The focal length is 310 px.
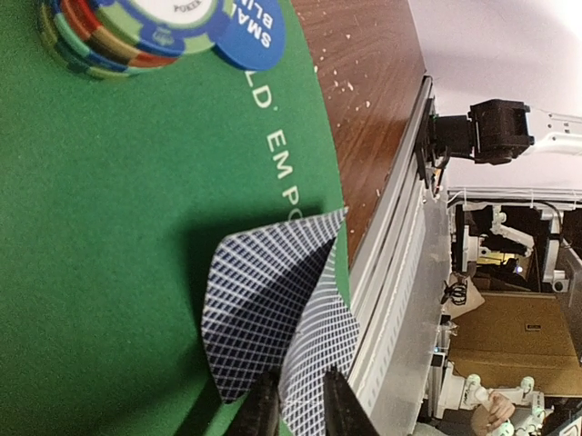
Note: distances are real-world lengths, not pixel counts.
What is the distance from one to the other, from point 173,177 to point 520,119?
42.8 cm

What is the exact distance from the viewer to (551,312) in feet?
6.569

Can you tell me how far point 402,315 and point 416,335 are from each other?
0.386 feet

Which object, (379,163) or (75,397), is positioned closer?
(75,397)

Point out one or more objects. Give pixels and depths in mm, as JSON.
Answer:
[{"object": "dealt cards", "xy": [273, 310], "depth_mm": 104}]

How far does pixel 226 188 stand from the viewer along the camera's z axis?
0.313ft

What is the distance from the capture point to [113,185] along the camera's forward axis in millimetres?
63

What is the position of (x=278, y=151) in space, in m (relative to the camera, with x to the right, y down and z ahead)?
(-0.008, -0.030, 0.118)

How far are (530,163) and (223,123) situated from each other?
0.706 metres

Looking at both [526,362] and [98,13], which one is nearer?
[98,13]

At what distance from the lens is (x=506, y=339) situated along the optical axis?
2095 mm

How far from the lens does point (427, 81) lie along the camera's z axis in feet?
1.605

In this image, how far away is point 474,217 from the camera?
1.134m

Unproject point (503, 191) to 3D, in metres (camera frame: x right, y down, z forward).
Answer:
(0.476, -0.084, 0.605)

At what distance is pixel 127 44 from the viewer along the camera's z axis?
0.043m

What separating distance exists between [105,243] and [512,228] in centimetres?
135.1

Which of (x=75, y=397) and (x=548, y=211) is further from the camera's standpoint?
(x=548, y=211)

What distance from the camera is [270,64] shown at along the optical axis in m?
0.106
